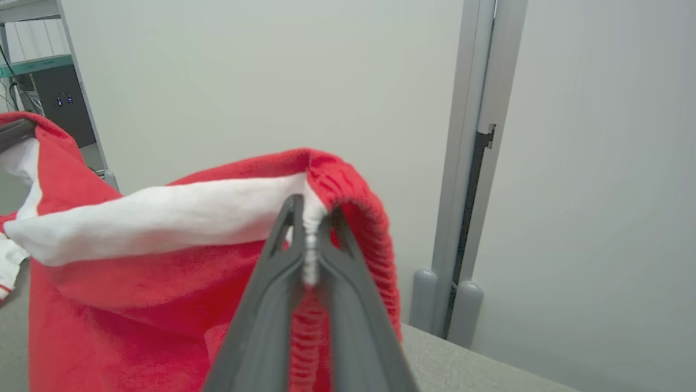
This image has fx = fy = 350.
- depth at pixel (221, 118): 0.66 m
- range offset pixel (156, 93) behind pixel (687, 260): 0.28 m
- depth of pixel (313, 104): 0.56 m
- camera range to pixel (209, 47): 0.61 m
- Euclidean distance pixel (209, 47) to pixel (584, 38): 0.56 m
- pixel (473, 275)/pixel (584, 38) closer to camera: pixel (584, 38)
